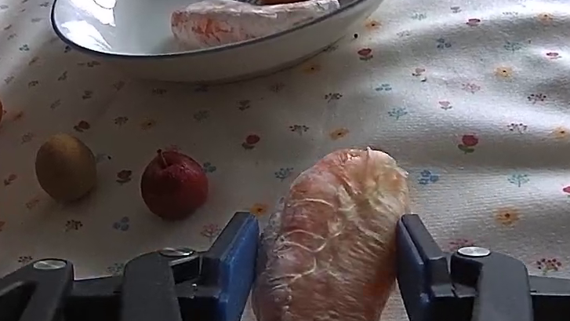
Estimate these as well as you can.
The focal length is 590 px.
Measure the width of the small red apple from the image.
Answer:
26mm
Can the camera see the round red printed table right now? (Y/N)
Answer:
N
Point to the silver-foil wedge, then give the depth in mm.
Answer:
no silver-foil wedge visible
